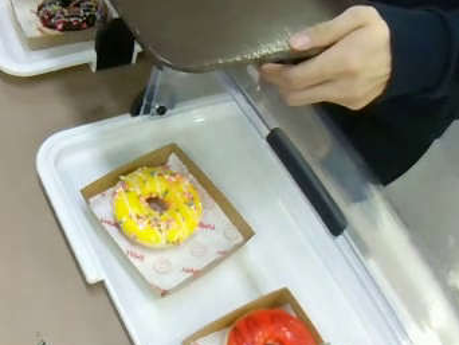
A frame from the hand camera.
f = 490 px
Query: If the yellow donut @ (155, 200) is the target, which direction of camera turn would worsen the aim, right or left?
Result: right
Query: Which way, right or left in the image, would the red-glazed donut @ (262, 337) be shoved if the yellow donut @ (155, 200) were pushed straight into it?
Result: right
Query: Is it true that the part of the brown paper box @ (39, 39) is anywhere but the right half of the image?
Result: yes
